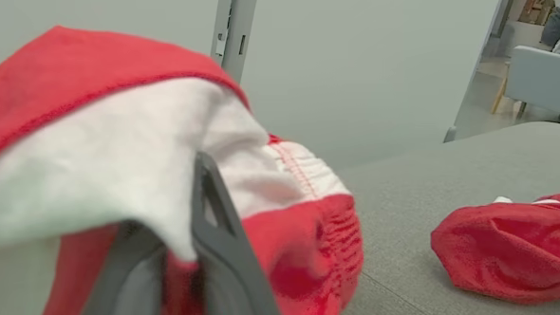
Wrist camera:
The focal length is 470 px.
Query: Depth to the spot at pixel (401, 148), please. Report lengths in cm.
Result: 139.8 cm
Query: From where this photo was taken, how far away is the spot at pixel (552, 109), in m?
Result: 2.985 m
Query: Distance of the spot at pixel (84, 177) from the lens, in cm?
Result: 7.3 cm
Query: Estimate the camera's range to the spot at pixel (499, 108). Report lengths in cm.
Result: 332.2 cm
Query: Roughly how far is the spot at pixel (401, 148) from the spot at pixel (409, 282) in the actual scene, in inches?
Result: 36.1 in
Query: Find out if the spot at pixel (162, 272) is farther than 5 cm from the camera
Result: Yes
